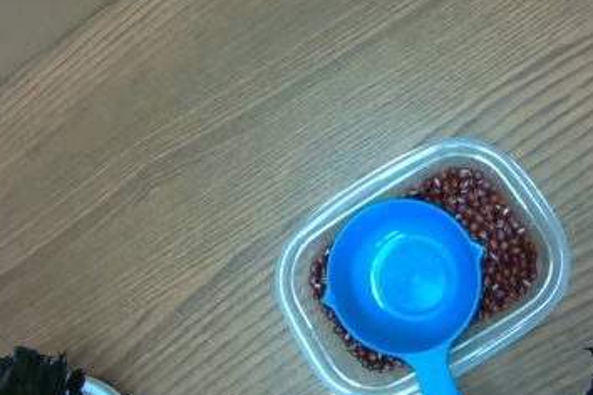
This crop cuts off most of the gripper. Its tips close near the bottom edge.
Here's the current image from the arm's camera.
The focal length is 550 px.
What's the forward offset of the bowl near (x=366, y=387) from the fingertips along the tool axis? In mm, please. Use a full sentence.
The axial distance from the jaws to the bowl near (x=366, y=387) is 155 millimetres.

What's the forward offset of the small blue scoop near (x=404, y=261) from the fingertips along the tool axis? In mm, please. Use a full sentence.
The axial distance from the jaws to the small blue scoop near (x=404, y=261) is 204 millimetres.

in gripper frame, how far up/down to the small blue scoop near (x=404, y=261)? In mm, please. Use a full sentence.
In the tool frame, the vertical correction needed to align with the small blue scoop near (x=404, y=261) is 107 millimetres down.

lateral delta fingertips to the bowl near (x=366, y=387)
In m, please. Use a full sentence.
Measured left/right from the fingertips, the bowl near (x=366, y=387) sits 0.019 metres right.

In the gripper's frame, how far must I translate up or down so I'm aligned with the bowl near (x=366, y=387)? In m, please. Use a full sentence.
In the gripper frame, the vertical correction needed to align with the bowl near (x=366, y=387) is 0.158 metres down.

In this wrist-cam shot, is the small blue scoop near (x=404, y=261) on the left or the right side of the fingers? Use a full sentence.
To reach the small blue scoop near (x=404, y=261), the hand has to go right.

